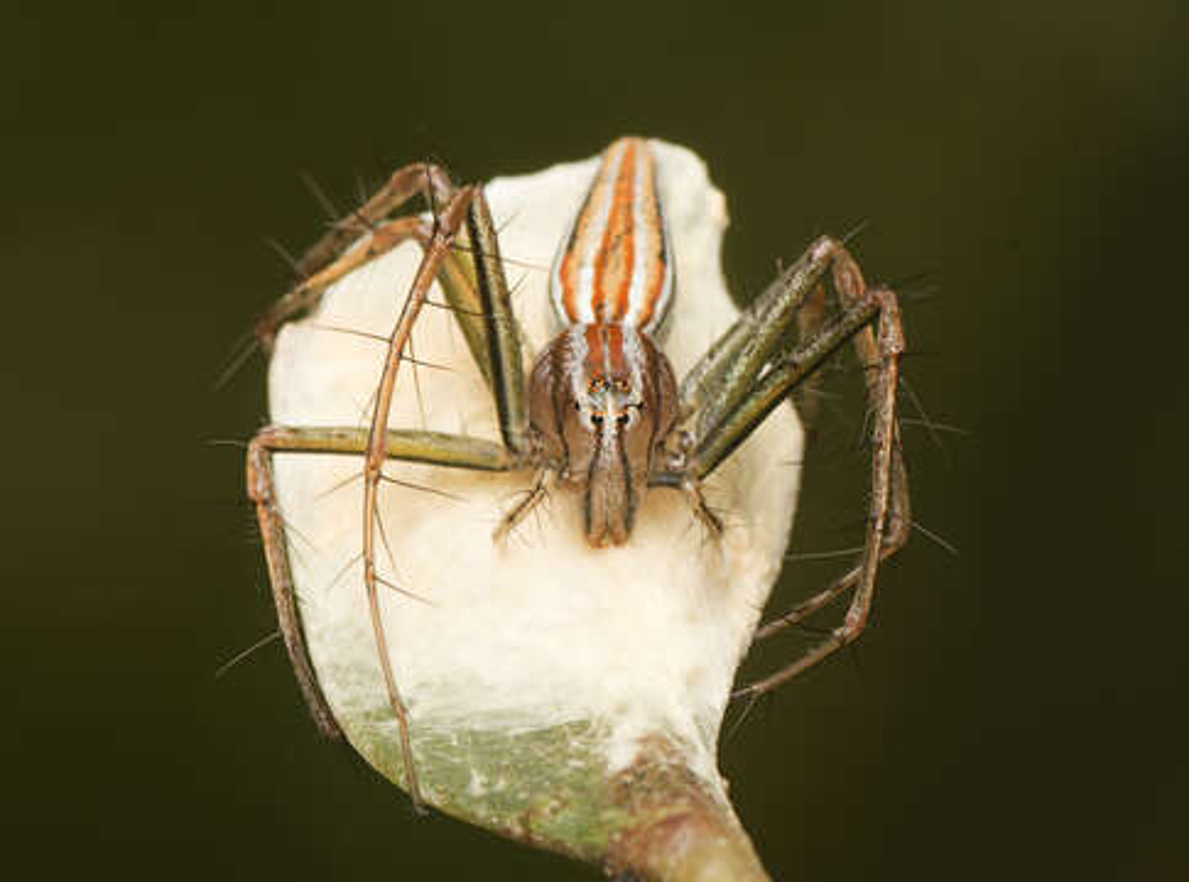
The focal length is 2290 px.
Could you estimate how far the spider is from the camera? A rough figure will do. Reply in plain English. -> Its depth is about 6 cm.
